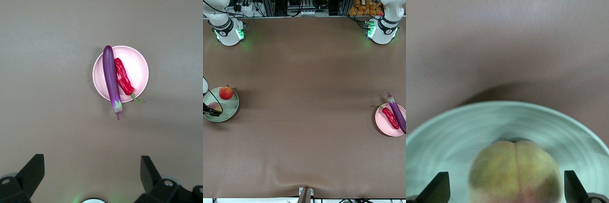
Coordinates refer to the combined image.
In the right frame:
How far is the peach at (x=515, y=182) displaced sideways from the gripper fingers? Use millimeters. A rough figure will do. 7 right
